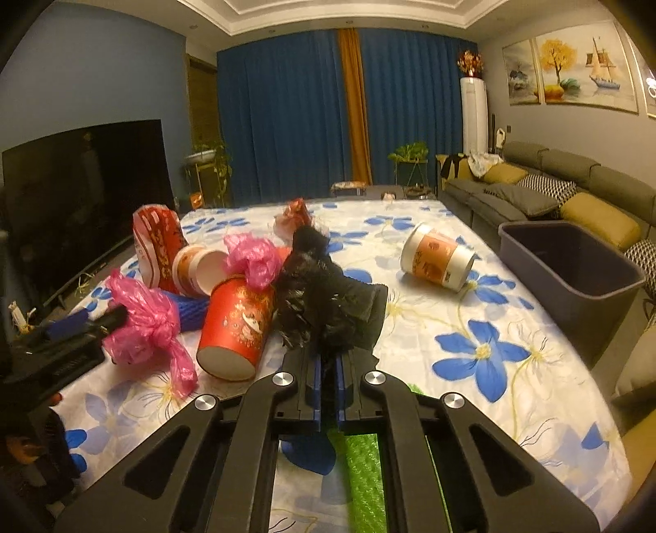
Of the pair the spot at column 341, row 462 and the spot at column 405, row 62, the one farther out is the spot at column 405, row 62.
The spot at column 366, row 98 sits two hundred sixty-three centimetres from the camera.
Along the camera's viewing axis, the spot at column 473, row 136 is two hundred forty-three centimetres out.
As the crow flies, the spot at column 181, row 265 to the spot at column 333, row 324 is twenty-five centimetres.
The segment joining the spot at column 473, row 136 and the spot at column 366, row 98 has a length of one hundred forty-one centimetres.
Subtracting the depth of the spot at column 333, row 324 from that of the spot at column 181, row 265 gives seventeen centimetres.
